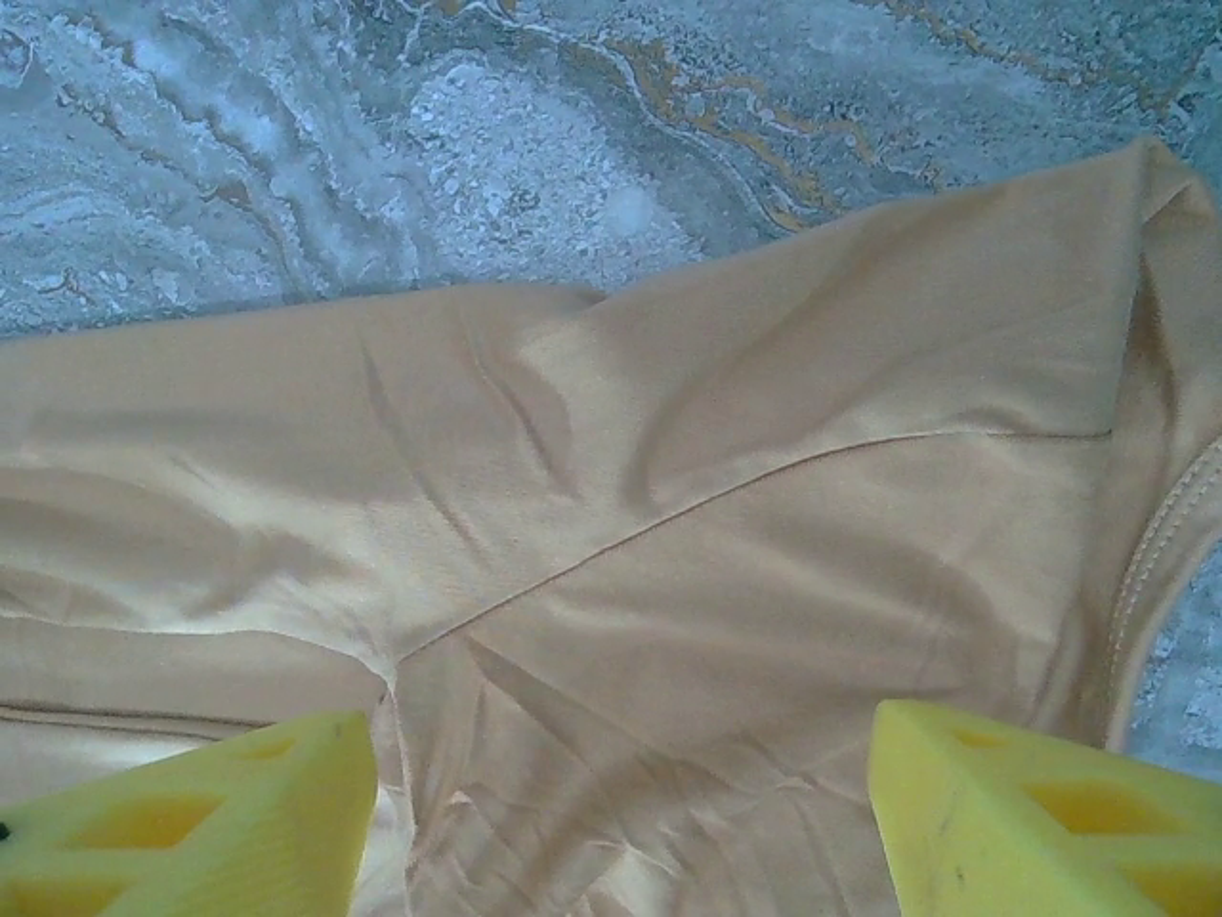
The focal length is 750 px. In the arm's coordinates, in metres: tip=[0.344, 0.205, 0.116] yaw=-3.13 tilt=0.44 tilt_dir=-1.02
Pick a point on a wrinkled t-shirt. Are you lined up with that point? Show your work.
Wrinkled t-shirt: pixel (726, 535)
Spot straight below the gripper: (707, 577)
Error right in the image ≈ 0.005 m
Error up in the image ≈ 0.011 m
Image right, in the arm's axes = (cos(yaw), sin(yaw)) = (cos(-3.13), sin(-3.13)) = (-1.000, -0.012)
Image up, in the arm's axes = (-sin(yaw), cos(yaw)) = (0.012, -1.000)
Move = error right × image right + error up × image up = 0.005 × (-1.000, -0.012) + 0.011 × (0.012, -1.000) = (-0.005, -0.011) m
Goal = tip + move = (0.344, 0.205) + (-0.005, -0.011) = (0.339, 0.194) m
Distance to move = √((-0.005)² + (-0.011)²) = 0.012 m
Lined up (within 0.02 m)? 0.012 < 0.02, so yes
